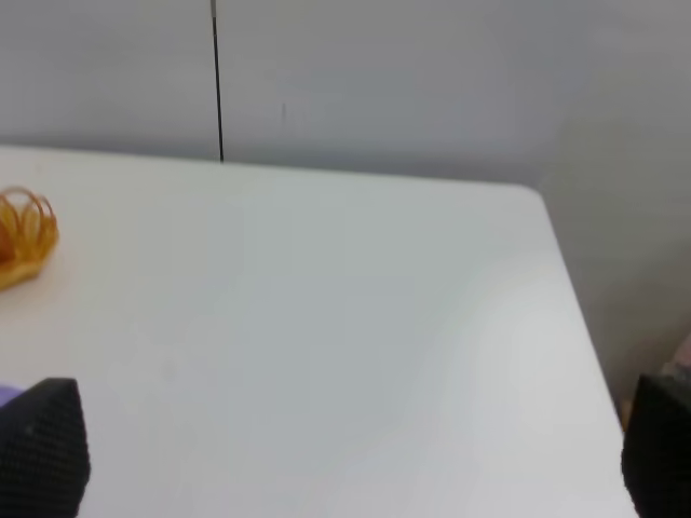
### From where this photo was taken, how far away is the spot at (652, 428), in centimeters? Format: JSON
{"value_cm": 11.0}

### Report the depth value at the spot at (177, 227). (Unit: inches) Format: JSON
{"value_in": 27.3}

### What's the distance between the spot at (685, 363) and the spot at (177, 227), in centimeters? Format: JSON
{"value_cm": 89.7}

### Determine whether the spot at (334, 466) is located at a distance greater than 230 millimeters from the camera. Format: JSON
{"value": true}

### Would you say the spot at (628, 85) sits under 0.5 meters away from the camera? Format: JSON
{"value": false}

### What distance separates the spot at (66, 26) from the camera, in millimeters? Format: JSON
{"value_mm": 662}

